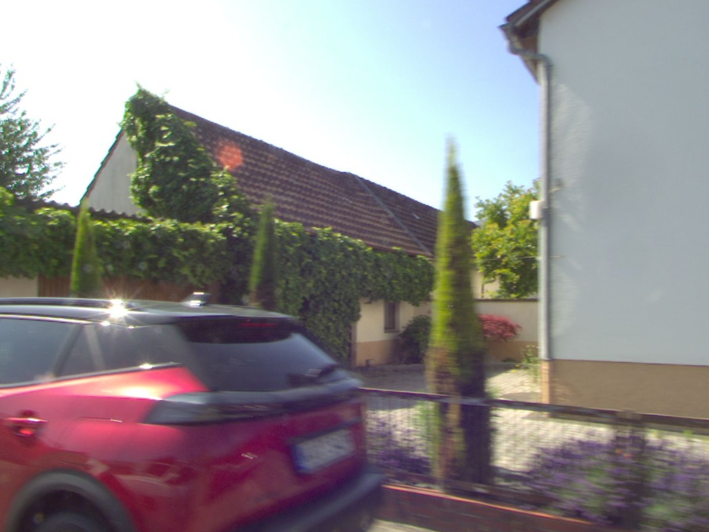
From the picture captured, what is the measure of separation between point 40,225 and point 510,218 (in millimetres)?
12976

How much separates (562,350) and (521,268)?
8.62 metres

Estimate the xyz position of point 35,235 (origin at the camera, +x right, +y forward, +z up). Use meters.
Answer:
(-3.71, 6.71, 0.34)

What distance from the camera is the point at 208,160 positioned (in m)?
10.7

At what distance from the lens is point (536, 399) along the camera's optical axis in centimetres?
908

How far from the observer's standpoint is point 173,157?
10789mm

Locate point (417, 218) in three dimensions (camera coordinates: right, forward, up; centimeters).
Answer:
(216, 2037, 158)

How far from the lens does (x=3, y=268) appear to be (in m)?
6.57

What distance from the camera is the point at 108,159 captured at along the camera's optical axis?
12.3 m

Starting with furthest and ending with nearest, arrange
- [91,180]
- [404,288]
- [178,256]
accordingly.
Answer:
[404,288] > [91,180] > [178,256]

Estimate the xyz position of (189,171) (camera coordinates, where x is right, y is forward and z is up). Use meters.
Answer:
(-2.98, 10.56, 1.64)

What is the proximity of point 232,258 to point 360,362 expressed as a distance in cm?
581

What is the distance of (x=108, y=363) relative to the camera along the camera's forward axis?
2.62 meters

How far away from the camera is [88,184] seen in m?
12.4

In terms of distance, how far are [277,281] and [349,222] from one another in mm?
8905

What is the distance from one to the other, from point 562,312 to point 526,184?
1142 cm

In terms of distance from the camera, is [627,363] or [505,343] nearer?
[627,363]

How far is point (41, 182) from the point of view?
100 feet

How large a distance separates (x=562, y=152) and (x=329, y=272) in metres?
5.29

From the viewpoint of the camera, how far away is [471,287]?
158 inches

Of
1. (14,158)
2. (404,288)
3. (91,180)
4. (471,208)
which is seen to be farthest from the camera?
(14,158)

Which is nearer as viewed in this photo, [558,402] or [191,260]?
[558,402]

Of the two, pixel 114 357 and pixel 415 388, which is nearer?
pixel 114 357
